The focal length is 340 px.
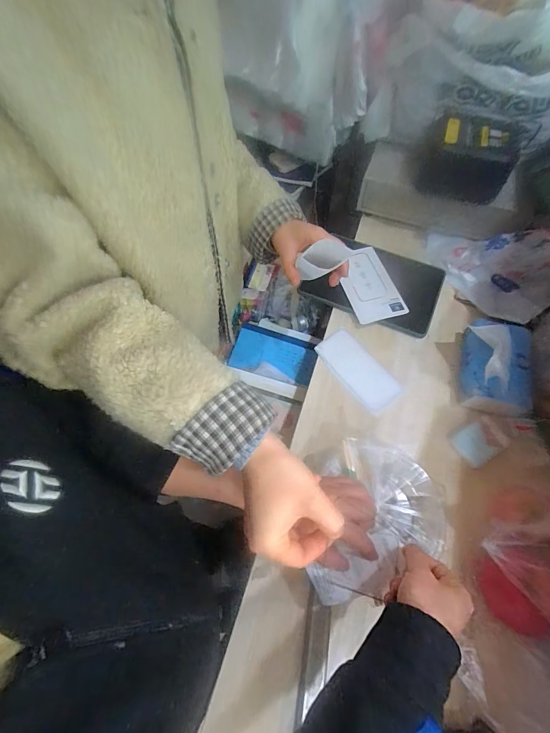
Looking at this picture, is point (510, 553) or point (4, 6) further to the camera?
point (510, 553)

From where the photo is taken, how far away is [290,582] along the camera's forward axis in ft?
1.536

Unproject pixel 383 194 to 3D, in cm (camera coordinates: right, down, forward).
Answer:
(22.8, -36.2, 72.7)

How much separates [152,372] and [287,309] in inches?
19.12

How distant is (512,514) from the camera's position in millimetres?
469

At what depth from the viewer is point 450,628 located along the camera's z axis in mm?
308

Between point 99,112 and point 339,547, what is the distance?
0.531 metres

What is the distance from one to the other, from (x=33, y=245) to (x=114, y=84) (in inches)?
7.54

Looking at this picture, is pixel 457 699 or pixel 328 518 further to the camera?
pixel 457 699

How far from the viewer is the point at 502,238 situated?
64.1 cm

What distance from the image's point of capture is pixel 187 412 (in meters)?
0.306

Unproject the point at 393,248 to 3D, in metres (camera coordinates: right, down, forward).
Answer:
(0.275, -0.274, 0.801)

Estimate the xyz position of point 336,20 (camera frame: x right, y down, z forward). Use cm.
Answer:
(12.2, -68.8, 68.6)

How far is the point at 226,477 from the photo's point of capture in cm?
40.6

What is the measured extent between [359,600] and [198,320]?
0.448 metres

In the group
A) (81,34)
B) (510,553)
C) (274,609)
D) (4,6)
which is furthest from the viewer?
(274,609)

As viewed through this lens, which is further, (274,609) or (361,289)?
(361,289)

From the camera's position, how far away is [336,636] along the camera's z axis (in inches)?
17.58

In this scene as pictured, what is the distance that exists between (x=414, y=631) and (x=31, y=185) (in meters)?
0.490

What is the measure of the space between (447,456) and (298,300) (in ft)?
1.335

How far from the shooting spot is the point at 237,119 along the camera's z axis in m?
0.904

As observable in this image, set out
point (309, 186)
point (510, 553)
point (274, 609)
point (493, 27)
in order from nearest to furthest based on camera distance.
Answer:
point (510, 553) → point (274, 609) → point (493, 27) → point (309, 186)

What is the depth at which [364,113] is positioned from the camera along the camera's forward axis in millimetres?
756
